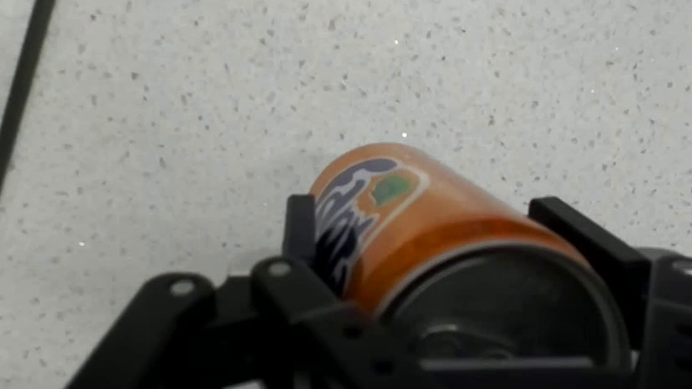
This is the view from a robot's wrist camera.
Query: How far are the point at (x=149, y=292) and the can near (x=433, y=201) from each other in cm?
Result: roughly 6.1 cm
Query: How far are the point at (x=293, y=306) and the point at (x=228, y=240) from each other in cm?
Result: roughly 15.4 cm
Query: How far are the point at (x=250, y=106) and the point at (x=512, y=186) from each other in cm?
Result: roughly 12.1 cm
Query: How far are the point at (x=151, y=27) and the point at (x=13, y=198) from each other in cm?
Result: roughly 8.7 cm
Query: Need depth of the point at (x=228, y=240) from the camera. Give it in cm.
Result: roughly 25.8 cm
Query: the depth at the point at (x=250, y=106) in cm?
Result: roughly 25.0 cm
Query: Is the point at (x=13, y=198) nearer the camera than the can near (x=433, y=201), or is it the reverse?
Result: the can near (x=433, y=201)
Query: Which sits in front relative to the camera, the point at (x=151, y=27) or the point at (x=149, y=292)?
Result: the point at (x=149, y=292)
